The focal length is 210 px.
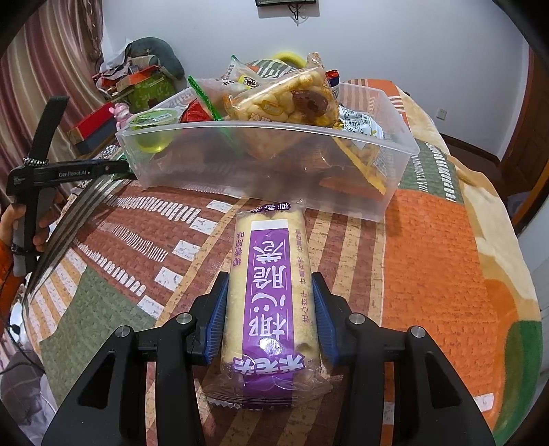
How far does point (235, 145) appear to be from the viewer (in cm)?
13.6

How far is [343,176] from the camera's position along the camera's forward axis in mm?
131

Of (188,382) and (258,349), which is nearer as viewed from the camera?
(188,382)

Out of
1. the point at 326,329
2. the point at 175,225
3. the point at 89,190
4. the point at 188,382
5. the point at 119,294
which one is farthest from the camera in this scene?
the point at 89,190

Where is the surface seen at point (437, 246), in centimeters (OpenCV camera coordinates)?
(13.5, 1.5, 12.9)

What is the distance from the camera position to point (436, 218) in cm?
14.6

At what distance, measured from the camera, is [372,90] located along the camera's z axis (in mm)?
188

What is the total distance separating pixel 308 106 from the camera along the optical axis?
12.9 centimetres

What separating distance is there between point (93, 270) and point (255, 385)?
0.557 ft

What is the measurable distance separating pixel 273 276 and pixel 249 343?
1.39 inches

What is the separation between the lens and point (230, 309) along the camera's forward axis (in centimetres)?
9.3

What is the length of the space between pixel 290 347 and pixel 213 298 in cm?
4.0

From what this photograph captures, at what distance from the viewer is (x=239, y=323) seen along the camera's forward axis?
0.286 ft

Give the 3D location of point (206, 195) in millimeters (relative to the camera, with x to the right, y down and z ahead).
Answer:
(-55, -29, 184)

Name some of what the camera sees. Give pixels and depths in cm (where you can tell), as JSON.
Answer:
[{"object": "long purple-and-yellow snack pack", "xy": [271, 274], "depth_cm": 10.2}, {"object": "clear plastic bin", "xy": [384, 178]}]

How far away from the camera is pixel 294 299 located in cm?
9.3

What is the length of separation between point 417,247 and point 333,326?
0.109 meters

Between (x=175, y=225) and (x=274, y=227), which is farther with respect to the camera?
(x=175, y=225)
